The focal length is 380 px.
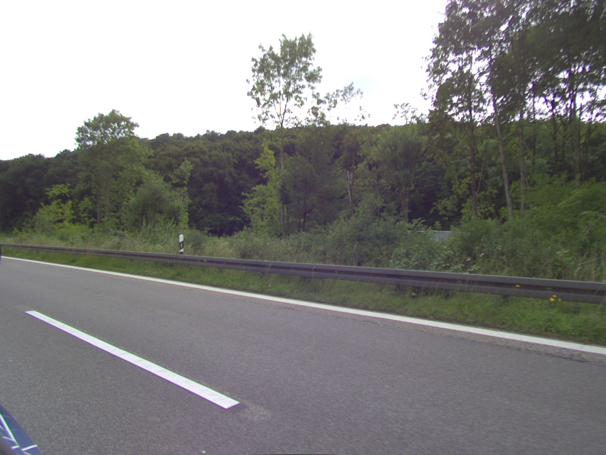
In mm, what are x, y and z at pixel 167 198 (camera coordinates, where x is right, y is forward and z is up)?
(-14618, 40627, 3034)

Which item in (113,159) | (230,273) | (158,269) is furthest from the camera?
(113,159)

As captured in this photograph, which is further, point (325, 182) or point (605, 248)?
point (325, 182)

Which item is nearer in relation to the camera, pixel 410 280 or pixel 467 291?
pixel 467 291

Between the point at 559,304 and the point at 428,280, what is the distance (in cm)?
201

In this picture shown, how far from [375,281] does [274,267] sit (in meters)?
2.91

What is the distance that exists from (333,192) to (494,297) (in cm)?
1996

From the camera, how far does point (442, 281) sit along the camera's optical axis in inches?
269

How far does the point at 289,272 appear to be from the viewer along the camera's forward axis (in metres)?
9.18

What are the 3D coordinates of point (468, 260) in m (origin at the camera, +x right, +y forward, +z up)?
(3.54, 8.12, -0.68)

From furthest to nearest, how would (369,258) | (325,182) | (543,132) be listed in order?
(325,182) > (543,132) > (369,258)

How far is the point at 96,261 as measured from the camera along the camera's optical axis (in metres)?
16.2

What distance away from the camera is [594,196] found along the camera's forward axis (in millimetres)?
20112

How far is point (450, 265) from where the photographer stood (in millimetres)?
8103

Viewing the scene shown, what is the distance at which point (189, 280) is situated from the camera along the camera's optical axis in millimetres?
11218

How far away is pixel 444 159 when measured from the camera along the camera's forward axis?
40491 mm

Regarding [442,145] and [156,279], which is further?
[442,145]

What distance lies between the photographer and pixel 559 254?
7629mm

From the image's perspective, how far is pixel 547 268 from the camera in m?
7.55

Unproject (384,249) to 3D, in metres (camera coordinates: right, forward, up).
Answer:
(2.20, 10.22, -0.58)

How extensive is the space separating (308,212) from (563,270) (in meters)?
21.0

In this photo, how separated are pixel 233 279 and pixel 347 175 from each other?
17.5 meters

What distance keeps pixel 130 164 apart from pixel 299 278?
56106mm
